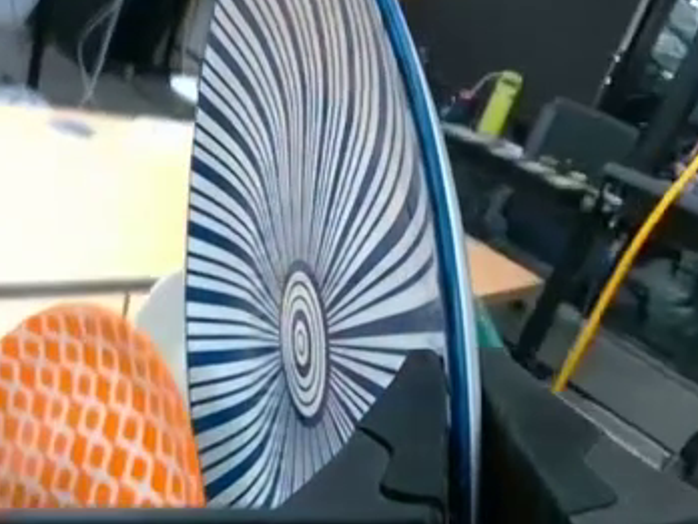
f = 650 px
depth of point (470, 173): 2.365m
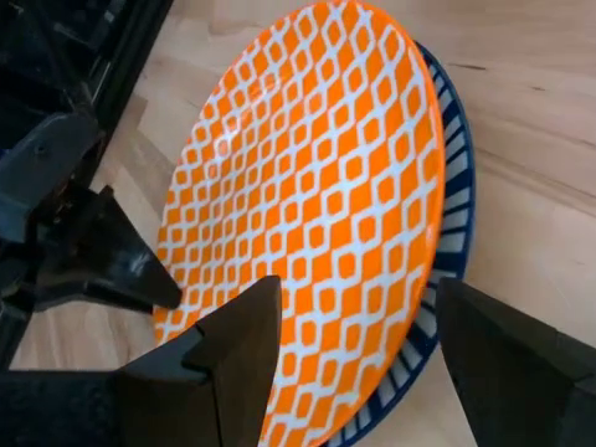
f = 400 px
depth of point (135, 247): 0.242m
